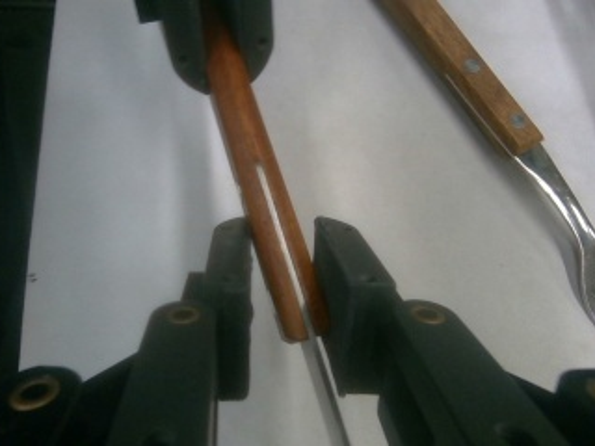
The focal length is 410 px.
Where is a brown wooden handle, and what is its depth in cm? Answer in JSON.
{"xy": [421, 30], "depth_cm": 15.8}
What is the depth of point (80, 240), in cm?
13.7
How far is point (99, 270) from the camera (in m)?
0.134
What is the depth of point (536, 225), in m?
0.148
